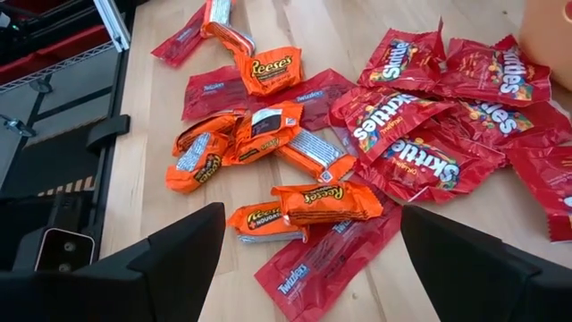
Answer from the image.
If a rail moved the gripper sideways until it reached the red packet at [402, 67], would it carry the gripper right or left in the camera image? -> Right.
If the gripper were directly over the orange candy wrapper at [315, 204] but should be over the red packet at [402, 67], which way should it shift to correct the error, right or left? -> Right.
